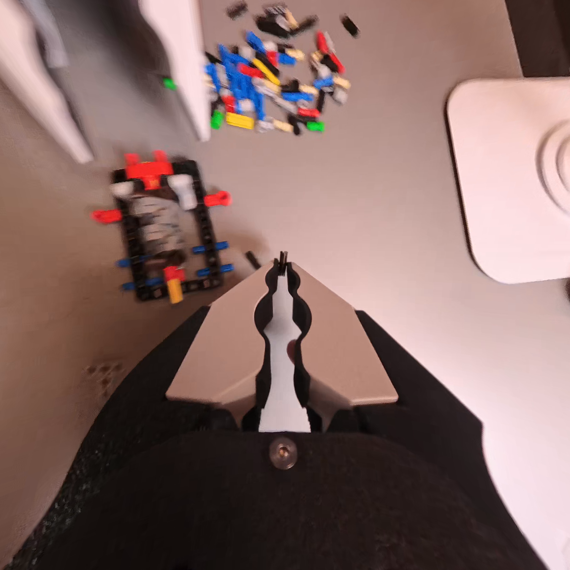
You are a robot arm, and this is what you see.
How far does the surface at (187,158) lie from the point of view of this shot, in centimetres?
17.3 cm.
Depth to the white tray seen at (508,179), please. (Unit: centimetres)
19.5 cm.
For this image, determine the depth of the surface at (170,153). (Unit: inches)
6.8 in.
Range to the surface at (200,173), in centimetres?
17.2 cm.
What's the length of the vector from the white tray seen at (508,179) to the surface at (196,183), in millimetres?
246 mm.
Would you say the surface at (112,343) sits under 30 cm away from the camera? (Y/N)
Y.
